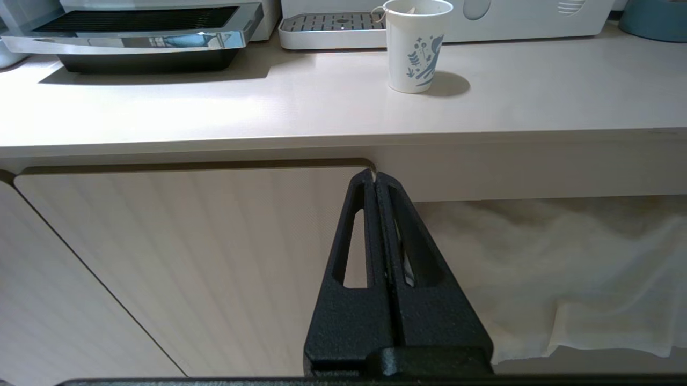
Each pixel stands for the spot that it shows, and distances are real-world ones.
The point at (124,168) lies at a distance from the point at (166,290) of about 9.3 in.
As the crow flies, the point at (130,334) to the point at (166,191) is 15.8 in.
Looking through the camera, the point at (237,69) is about 18.9 in away.
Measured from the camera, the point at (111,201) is 15.9 in away.
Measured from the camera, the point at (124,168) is 14.9 in away.
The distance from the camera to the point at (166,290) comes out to 21.0 in.
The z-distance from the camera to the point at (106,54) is 17.9 in.
